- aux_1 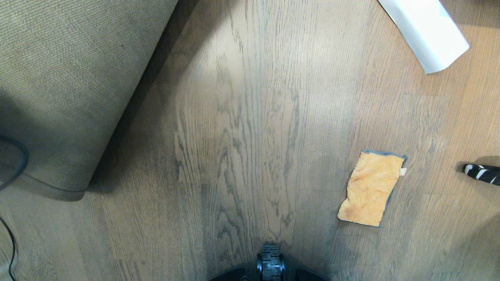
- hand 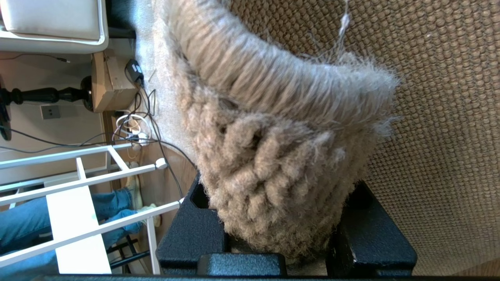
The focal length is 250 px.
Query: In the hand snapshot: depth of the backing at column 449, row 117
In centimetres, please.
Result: It's roughly 11.7 cm from the lens.
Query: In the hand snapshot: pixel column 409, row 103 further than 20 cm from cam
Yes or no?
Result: No.
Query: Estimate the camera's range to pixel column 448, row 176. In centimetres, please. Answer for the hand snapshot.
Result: Roughly 13.2 cm from the viewpoint.
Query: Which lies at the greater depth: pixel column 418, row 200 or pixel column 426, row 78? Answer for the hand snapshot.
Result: The more distant is pixel column 418, row 200.
